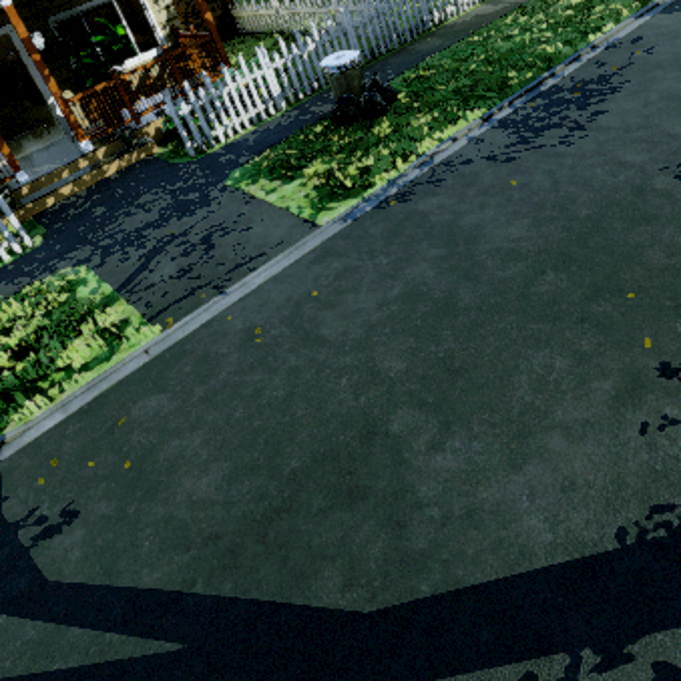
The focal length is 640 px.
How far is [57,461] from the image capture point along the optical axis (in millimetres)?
6050

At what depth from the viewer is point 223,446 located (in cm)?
549

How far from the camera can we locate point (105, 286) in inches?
326

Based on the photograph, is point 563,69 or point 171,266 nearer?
point 171,266

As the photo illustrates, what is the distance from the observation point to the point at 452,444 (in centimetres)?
472

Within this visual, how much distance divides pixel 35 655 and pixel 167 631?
0.94m

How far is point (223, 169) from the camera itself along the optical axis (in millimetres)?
10116

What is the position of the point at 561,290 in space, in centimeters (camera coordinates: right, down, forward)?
(197, -47, 558)

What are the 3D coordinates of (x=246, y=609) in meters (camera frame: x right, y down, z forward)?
(-0.57, 1.64, 4.31)

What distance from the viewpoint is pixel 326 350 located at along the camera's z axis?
601cm

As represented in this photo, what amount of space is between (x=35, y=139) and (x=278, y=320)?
9854 mm

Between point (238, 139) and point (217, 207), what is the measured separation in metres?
2.59

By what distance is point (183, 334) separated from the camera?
704 centimetres

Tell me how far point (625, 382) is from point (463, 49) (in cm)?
889

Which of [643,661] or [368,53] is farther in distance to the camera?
[368,53]

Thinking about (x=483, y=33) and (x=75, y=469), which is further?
(x=483, y=33)

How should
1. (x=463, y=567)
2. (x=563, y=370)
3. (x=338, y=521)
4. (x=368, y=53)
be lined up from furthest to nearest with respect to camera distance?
(x=368, y=53) → (x=563, y=370) → (x=338, y=521) → (x=463, y=567)

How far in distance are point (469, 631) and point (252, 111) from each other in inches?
384

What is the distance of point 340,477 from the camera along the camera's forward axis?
191 inches

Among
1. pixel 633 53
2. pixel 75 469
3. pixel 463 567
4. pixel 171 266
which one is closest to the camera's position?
pixel 463 567

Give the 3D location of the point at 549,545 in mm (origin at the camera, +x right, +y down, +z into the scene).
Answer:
(1250, 1185, 3949)

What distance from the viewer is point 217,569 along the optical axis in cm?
461

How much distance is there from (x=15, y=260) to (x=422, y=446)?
765 cm
